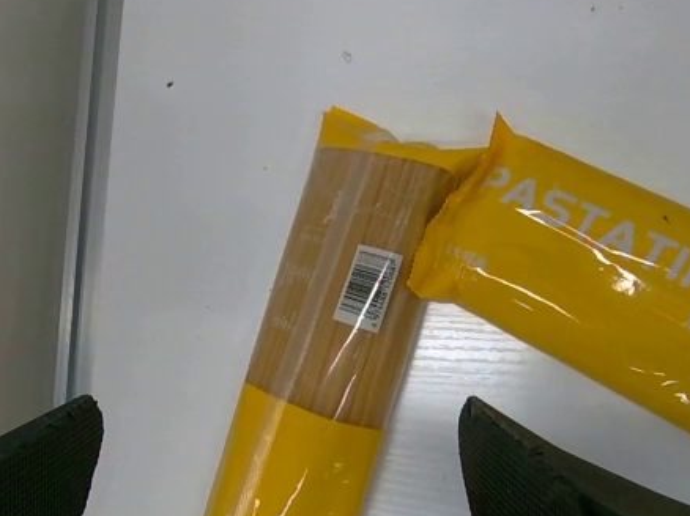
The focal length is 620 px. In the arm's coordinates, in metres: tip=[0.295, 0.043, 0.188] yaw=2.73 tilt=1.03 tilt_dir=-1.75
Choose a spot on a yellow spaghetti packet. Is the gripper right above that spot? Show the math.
Yellow spaghetti packet: pixel (667, 304)
Going straight down, the gripper lands at: (412, 402)
Offset right in the picture ≈ 0.112 m
Offset up in the picture ≈ 0.041 m
Picture right, in the arm's axes = (cos(yaw), sin(yaw)) = (cos(2.73), sin(2.73)) = (-0.916, 0.400)
Picture up, in the arm's axes = (-sin(yaw), cos(yaw)) = (-0.400, -0.916)
Move = offset right × picture right + offset up × picture up = 0.112 × (-0.916, 0.400) + 0.041 × (-0.400, -0.916) = (-0.119, 0.007) m
Goal = tip + move = (0.295, 0.043) + (-0.119, 0.007) = (0.176, 0.050) m
Distance to move = √((-0.119)² + 0.007²) = 0.119 m
Lined up (within 0.02 m)? 0.119 ≥ 0.02, so no
